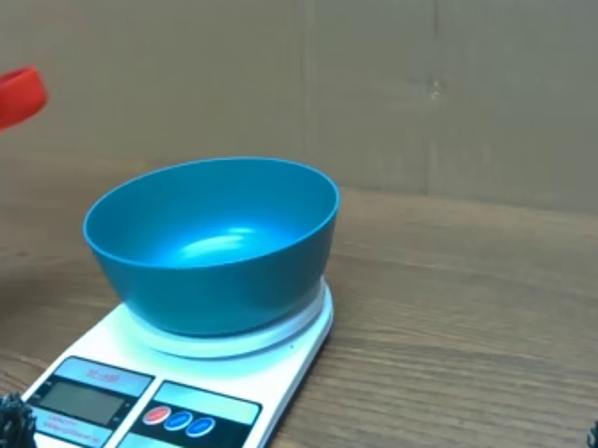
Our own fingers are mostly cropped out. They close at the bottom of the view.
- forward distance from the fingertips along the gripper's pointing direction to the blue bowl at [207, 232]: 34.5cm.
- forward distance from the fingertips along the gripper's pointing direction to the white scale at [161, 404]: 18.7cm.
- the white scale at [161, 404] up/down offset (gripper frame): 16.6cm down.
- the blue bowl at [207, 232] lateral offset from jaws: 8.9cm left.
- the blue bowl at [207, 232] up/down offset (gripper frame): 13.1cm down.
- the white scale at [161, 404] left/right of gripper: Left.
